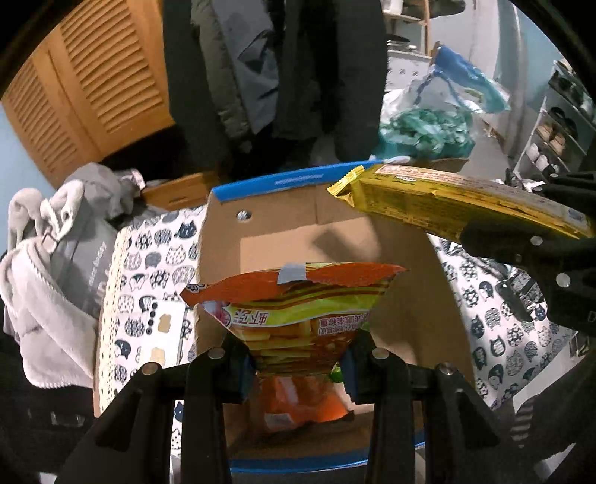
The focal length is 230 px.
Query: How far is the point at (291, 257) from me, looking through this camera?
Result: 33.2 centimetres.
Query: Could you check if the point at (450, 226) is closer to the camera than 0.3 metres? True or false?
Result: True.
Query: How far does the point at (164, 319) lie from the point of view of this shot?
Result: 30.3 centimetres.
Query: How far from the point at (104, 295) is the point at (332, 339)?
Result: 46.3 centimetres.
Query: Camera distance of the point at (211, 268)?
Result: 23.3 centimetres.
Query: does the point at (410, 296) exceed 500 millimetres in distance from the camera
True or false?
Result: False.
